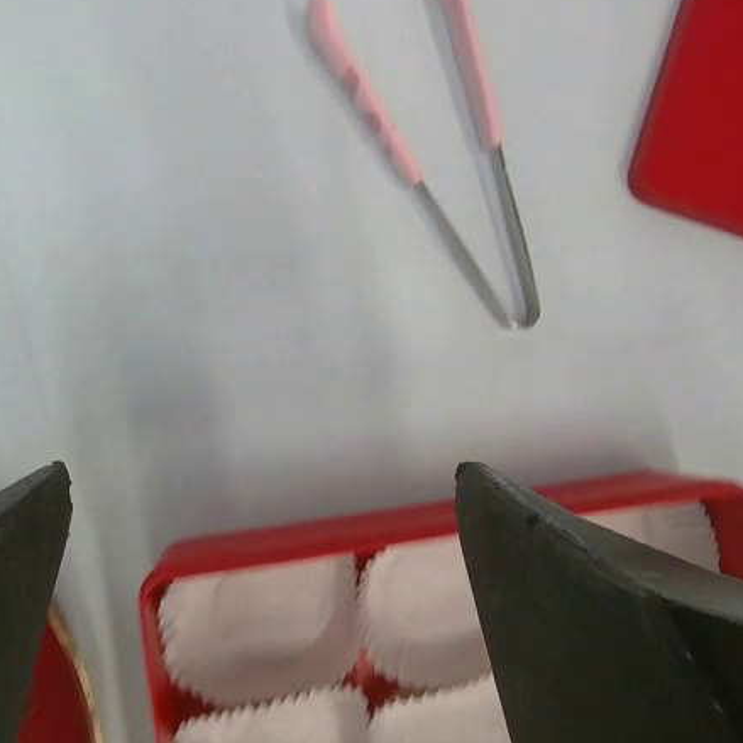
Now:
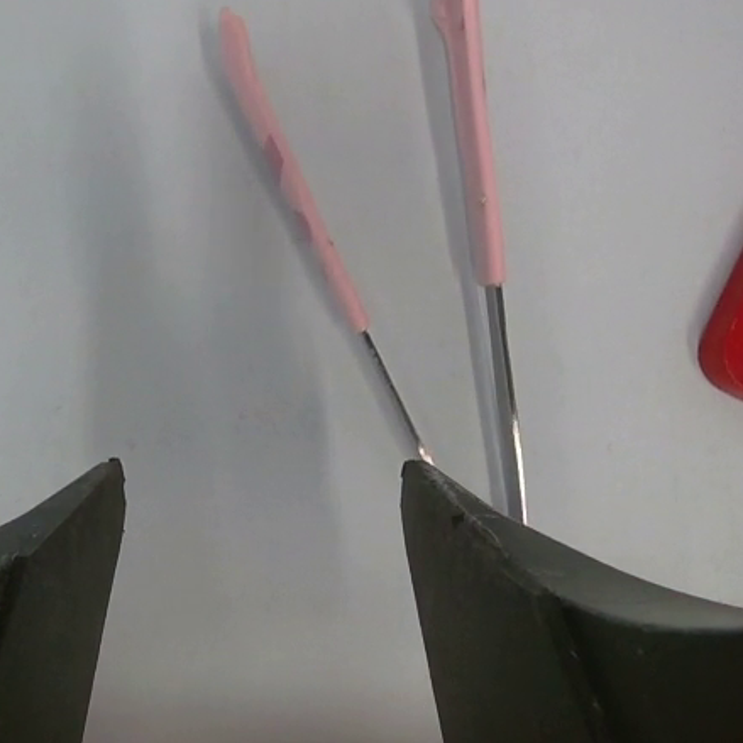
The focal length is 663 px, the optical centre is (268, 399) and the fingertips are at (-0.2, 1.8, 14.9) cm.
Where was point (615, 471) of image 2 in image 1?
[588, 263]
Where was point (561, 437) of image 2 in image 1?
[551, 245]
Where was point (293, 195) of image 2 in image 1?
[367, 102]
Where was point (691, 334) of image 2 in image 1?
[622, 170]
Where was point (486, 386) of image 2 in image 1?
[497, 217]
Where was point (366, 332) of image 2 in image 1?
[421, 181]
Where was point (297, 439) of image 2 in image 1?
[363, 266]
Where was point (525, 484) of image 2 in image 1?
[533, 278]
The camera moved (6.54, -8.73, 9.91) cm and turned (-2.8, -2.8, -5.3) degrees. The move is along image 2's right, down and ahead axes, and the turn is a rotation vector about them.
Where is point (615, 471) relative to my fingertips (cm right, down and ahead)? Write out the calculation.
Match in image 1: (588, 263)
Lens distortion: small
Without the rotation = (588, 263) rotated by (2.8, 2.8, 5.3) degrees = (646, 258)
Shift in y = 258 − 471 = -213 px
Pixels from centre = 258 − 399 = -141 px
Depth = (focal length × move down − pixels from centre × move ahead) / shift = (663 × (-8.73) − (-141) × 9.91) / (-213) = (-5787.99 − (-1397.31)) / (-213) = -4390.68 / (-213) = 20.6 cm
Right of the camera = (x − centre x) × depth / focal length = (615 − 268) × 20.6 / 663 = 10.8 cm
Down from the camera = (y − centre y) × depth / focal length = (471 − 399) × 20.6 / 663 = 2.2 cm
Offset = (right, down, depth) − fingertips = (10.8, 2.2, 20.6) − (-0.2, 1.8, 14.9) = (11.0, 0.4, 5.7) cm
Between the fingers? no
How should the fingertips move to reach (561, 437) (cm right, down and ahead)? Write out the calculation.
Match in image 1: (551, 245)
Lens distortion: small
Without the rotation = (551, 245) rotated by (2.8, 2.8, 5.3) degrees = (609, 236)
Shift in y = 236 − 437 = -201 px
Pixels from centre = 236 − 399 = -163 px
Depth = (focal length × move down − pixels from centre × move ahead) / shift = (663 × (-8.73) − (-163) × 9.91) / (-201) = (-5787.99 − (-1615.33)) / (-201) = -4172.66 / (-201) = 20.8 cm
Right of the camera = (x − centre x) × depth / focal length = (561 − 268) × 20.8 / 663 = 9.2 cm
Down from the camera = (y − centre y) × depth / focal length = (437 − 399) × 20.8 / 663 = 1.2 cm
Offset = (right, down, depth) − fingertips = (9.2, 1.2, 20.8) − (-0.2, 1.8, 14.9) = (9.4, -0.6, 5.9) cm
Between the fingers? no
